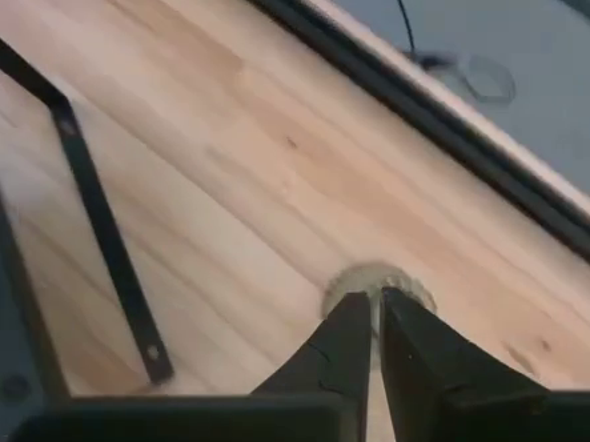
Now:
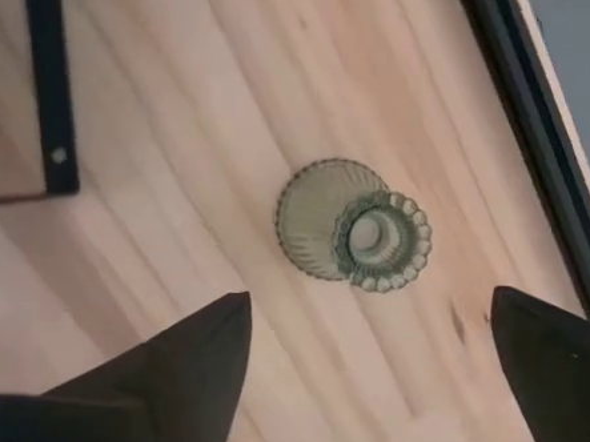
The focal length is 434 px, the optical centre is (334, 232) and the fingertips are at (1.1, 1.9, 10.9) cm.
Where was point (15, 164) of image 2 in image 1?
[124, 371]
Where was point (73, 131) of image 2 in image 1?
[158, 331]
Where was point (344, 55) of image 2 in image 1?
[324, 190]
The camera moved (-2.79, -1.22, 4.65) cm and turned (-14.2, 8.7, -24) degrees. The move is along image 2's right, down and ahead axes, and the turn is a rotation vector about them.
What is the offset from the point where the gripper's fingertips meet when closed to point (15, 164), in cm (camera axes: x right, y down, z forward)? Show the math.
Same point in image 1: (124, 371)
Lens distortion: small, but the parallax is too slight for a reliable depth
Estimated depth ≈ 21.4 cm
Right of the camera ≈ -15.9 cm
Down from the camera ≈ -3.4 cm
From the fingertips = (right, down, depth) - fingertips = (-15.9, -3.4, 21.4) - (1.1, 1.9, 10.9) = (-17.0, -5.3, 10.5) cm
If I closed now, would that point be between the fingertips? no
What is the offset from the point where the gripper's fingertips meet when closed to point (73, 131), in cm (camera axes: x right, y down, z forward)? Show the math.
Same point in image 1: (158, 331)
Lens distortion: small
Without the rotation = (158, 331) rotated by (14.2, -8.7, 24) degrees = (73, 128)
Shift in y = 128 - 131 = -3 px, too small to triangulate
Estimated depth ≈ 21.7 cm
Right of the camera ≈ -13.2 cm
Down from the camera ≈ -5.1 cm
From the fingertips = (right, down, depth) - fingertips = (-13.2, -5.1, 21.7) - (1.1, 1.9, 10.9) = (-14.3, -7.0, 10.8) cm
If I closed now, would that point be between the fingertips? no
